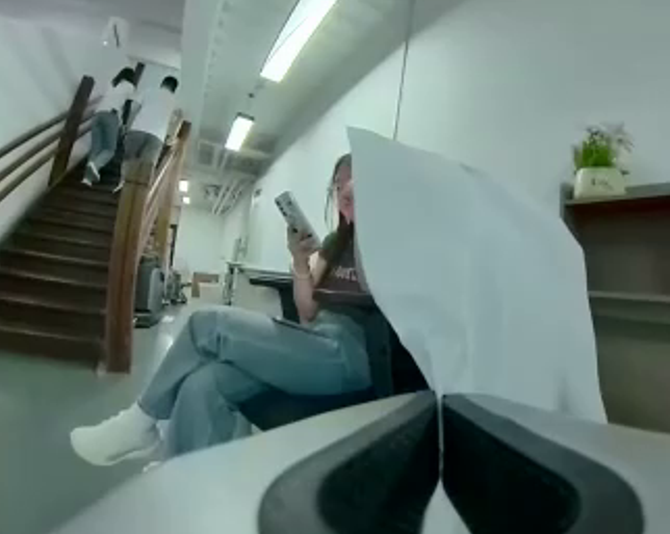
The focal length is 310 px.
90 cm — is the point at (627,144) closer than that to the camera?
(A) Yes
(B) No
A
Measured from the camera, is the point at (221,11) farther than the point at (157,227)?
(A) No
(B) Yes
A
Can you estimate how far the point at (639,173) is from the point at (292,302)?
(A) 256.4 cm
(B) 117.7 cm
B
